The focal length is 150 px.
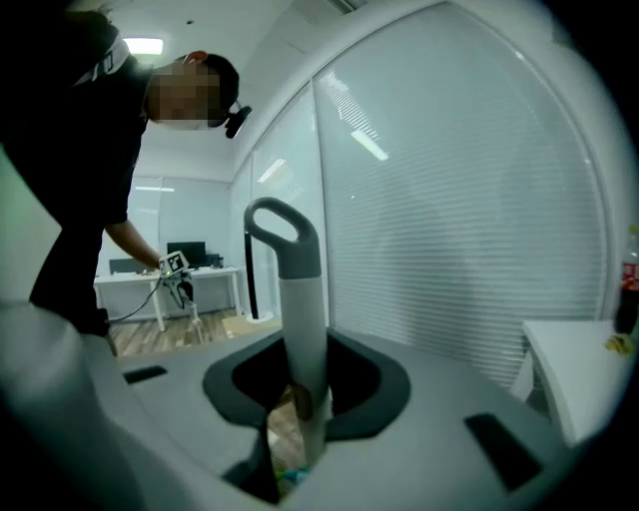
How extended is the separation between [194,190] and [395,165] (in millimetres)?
2960

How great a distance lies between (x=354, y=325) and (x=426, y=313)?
34.9cm

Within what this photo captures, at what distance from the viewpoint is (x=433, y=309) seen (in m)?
0.434

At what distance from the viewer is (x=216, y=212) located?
7.577 ft

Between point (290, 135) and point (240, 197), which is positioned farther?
point (240, 197)

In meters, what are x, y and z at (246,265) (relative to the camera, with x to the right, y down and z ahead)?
(-0.575, 0.089, 1.164)

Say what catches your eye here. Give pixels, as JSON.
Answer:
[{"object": "grey looped broom handle", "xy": [293, 269]}]

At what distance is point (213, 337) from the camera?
1.455 metres

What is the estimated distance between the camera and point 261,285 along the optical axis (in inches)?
58.91

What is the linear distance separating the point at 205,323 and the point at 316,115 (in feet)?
8.739

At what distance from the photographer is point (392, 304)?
1.820 ft

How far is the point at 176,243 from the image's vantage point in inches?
71.88

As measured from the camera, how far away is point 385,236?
568 mm

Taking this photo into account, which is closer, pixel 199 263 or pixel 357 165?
pixel 357 165

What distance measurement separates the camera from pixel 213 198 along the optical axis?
226.0 centimetres

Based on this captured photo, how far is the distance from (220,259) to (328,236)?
7.271 ft

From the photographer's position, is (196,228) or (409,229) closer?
(409,229)

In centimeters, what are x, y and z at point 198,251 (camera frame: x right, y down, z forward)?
(-188.8, -6.5, 205.2)
